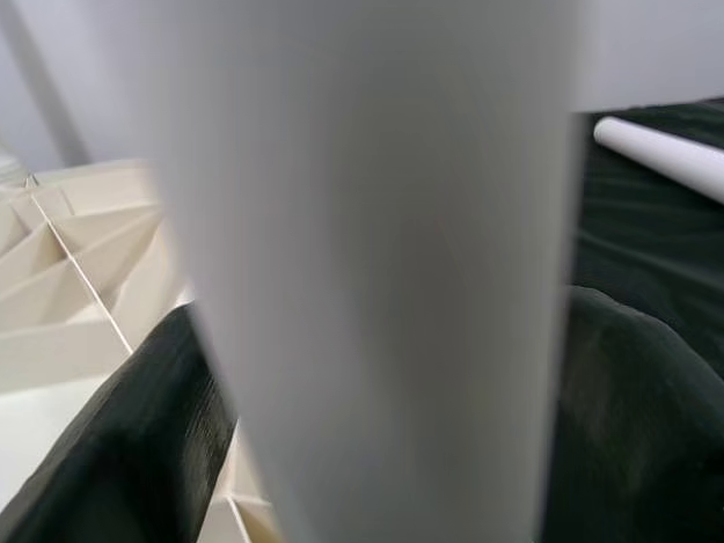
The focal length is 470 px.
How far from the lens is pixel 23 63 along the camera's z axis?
56.1 cm

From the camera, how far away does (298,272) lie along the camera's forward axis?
0.062 m

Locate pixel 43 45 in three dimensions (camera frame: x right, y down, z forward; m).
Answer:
(-0.380, -0.270, 0.554)

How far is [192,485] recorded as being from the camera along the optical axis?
0.062 meters

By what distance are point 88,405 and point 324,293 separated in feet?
0.121

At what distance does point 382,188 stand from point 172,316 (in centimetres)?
4.0

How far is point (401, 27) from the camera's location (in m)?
0.053

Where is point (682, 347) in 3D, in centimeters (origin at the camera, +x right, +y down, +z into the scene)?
(4.5, 1.1, 6.5)

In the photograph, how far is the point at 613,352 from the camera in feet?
0.222

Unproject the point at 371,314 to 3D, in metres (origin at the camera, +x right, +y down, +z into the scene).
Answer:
(0.001, 0.006, 0.062)

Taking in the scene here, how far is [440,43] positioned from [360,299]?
3.2cm

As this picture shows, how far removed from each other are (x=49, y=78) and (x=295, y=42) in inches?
26.60

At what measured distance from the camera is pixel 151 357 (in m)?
0.065

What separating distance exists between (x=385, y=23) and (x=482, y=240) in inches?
1.11

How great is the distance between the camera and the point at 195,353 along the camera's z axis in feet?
0.218

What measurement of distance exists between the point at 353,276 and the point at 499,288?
0.064ft

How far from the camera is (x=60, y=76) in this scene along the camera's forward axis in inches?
22.38

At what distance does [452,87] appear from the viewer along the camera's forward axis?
5.5 centimetres
